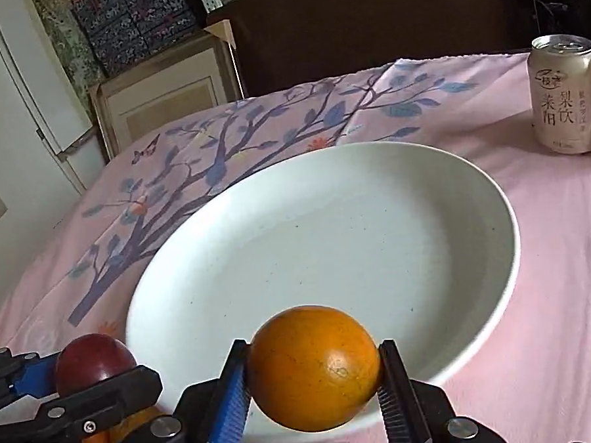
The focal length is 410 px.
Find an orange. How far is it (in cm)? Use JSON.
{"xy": [314, 367], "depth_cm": 9.9}
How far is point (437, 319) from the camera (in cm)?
21.1
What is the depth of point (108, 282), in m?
0.368
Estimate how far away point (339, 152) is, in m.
0.339
